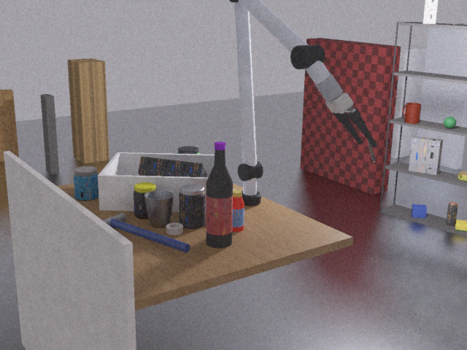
Of the hammer seen at column 145, row 233 and pixel column 339, row 194, the camera is farther from pixel column 339, row 194.
The picture puts the bottle seen at column 219, row 202 at a depth of 1.73 meters.
distance from the bottle seen at column 219, row 202 to the cup seen at column 159, row 208 is roughly 0.24 meters
Relative to the camera, the cup seen at column 159, row 208 sits at a depth of 1.88 meters.
The distance from the camera to pixel column 284, row 172 is 4.65 meters.
In the depth comparison of pixel column 433, row 41 and pixel column 84, row 189, the closer one is pixel column 84, row 189.
